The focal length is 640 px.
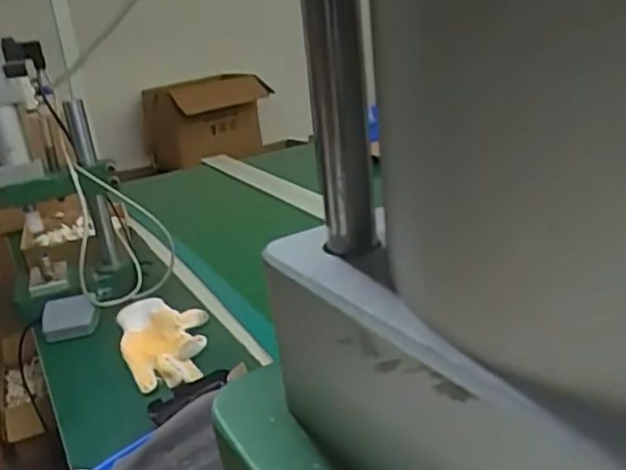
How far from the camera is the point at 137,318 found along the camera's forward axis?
36.51 inches

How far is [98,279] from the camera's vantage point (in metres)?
1.071

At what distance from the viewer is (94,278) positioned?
3.534 ft

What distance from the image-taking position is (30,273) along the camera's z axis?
1055 mm

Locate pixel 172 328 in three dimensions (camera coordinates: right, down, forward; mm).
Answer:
(-198, 131, 894)

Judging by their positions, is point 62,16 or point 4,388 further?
point 4,388

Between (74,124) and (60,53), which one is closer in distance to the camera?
(74,124)

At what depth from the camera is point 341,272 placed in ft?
0.348

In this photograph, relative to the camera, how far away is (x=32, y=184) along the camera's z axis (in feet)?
3.037

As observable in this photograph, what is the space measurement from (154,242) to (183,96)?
170.6 centimetres

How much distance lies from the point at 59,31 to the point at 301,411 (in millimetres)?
1827

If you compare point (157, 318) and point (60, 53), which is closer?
point (157, 318)

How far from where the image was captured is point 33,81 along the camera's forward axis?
1.008m

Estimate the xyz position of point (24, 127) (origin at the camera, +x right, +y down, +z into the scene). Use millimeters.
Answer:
(-447, -165, 983)

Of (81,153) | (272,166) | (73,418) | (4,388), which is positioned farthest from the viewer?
(4,388)

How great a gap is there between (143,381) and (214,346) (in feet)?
0.418

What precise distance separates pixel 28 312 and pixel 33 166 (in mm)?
233

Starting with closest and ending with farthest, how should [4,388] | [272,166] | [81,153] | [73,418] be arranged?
[73,418], [81,153], [272,166], [4,388]

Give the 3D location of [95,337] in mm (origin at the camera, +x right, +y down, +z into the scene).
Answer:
(-322, 151, 935)

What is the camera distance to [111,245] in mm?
1093

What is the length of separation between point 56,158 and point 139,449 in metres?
0.554

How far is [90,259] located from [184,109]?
1.902 metres

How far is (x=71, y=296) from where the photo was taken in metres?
0.979
